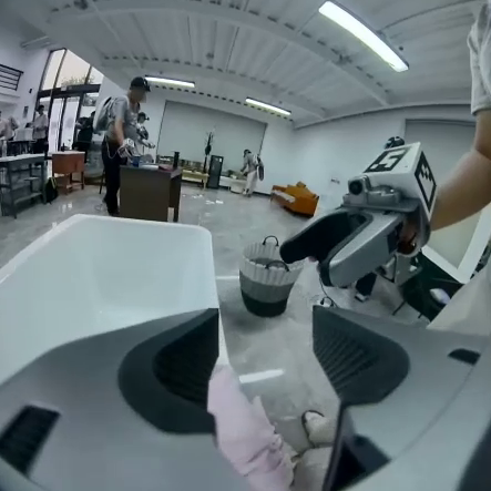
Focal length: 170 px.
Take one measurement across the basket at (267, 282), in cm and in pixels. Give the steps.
Real span: about 53.4 cm
Edges: (251, 311), (278, 246)
Apparent span = sqrt((278 - 251)^2 + (311 - 246)^2) = 70 px
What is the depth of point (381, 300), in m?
1.54
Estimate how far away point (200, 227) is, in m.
0.86
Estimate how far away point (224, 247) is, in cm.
192.6
